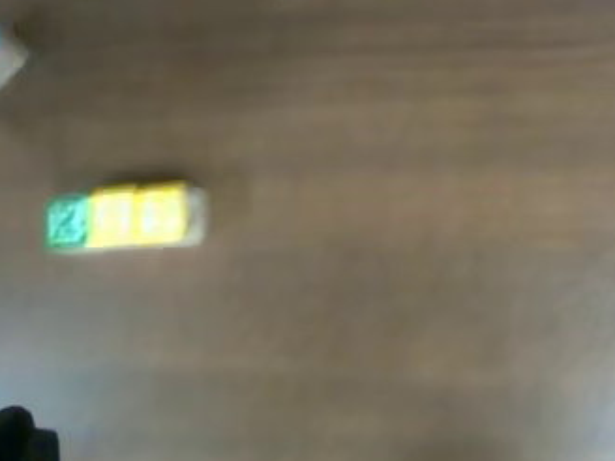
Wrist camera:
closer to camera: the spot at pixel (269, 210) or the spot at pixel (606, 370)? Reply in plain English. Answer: The spot at pixel (606, 370) is closer to the camera.
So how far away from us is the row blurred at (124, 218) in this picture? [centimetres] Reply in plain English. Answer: Maybe 36.7 cm.
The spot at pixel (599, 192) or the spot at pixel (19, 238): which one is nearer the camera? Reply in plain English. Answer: The spot at pixel (599, 192) is nearer.
